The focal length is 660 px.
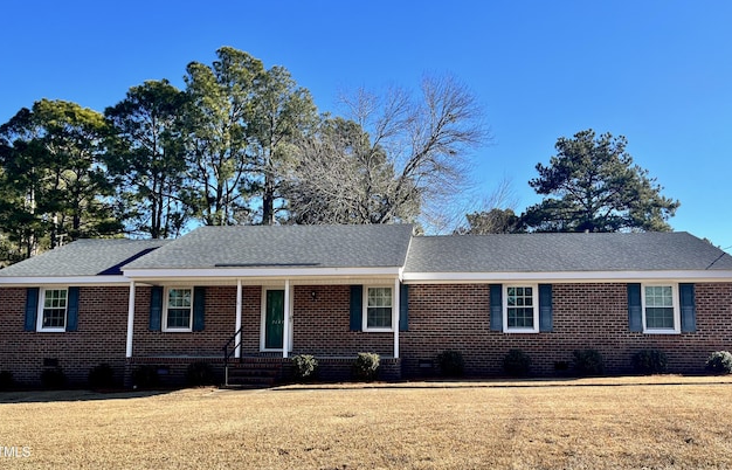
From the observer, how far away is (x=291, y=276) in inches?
668

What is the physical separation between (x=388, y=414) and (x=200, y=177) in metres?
25.7

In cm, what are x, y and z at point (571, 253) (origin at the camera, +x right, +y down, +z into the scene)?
(570, 50, 1843)

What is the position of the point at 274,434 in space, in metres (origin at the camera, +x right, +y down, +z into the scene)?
(-1.32, 2.87, 9.59)

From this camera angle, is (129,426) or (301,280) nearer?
(129,426)

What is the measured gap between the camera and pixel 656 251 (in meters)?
18.2

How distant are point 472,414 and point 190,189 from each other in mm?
26293

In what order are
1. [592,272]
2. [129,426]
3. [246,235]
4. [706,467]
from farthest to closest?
[246,235]
[592,272]
[129,426]
[706,467]

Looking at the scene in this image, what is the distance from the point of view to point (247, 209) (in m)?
35.6

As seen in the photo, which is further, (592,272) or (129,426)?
(592,272)

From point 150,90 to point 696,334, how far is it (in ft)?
90.0

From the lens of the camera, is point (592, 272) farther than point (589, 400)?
Yes

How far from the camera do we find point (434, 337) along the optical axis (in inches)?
689

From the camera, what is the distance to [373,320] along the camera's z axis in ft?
58.9

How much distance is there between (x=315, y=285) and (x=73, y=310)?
6979 mm

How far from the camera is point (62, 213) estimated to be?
3217 cm

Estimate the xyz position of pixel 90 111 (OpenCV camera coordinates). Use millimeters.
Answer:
(-13718, -6145, 33126)

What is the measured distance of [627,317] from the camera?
55.9 ft

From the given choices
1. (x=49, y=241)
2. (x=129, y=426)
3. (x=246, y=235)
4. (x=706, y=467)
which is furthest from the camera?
(x=49, y=241)

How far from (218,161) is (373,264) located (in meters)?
20.0

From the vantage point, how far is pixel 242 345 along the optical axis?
18442 millimetres

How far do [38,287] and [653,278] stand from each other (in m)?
16.8

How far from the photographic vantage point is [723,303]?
664 inches
